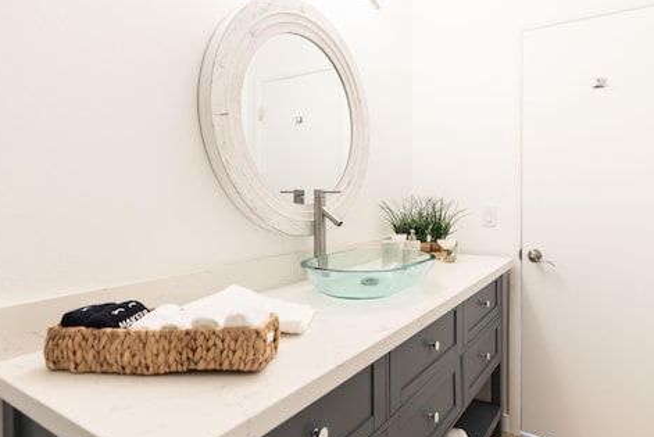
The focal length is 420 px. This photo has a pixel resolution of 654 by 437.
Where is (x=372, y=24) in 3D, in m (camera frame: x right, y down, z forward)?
(0.22, -0.93, 1.97)

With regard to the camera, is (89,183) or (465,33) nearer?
(89,183)

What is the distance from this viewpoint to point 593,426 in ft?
5.94

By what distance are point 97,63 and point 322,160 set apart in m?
0.83

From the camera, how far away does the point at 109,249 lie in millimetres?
1077

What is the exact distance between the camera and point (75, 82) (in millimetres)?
1004

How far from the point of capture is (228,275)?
4.31 ft

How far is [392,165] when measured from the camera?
2146 mm

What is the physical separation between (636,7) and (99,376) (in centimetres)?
224

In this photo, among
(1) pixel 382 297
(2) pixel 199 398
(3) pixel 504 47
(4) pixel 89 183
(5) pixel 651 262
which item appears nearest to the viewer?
(2) pixel 199 398

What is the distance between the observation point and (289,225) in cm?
149

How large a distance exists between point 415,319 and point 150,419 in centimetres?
66

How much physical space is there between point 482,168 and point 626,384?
1.16 m

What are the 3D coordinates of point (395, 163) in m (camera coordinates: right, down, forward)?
(0.36, -0.29, 2.17)

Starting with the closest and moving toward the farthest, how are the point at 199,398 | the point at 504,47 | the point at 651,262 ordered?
the point at 199,398 → the point at 651,262 → the point at 504,47

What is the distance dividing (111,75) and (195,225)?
1.44ft

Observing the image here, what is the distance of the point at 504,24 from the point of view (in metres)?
1.97

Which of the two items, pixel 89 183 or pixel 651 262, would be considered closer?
pixel 89 183

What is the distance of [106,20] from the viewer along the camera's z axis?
1.05m

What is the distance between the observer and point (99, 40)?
3.40ft

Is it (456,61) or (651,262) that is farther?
(456,61)

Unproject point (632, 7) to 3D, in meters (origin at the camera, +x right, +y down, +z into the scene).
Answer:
(1.30, -0.90, 1.64)

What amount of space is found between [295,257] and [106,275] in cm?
63
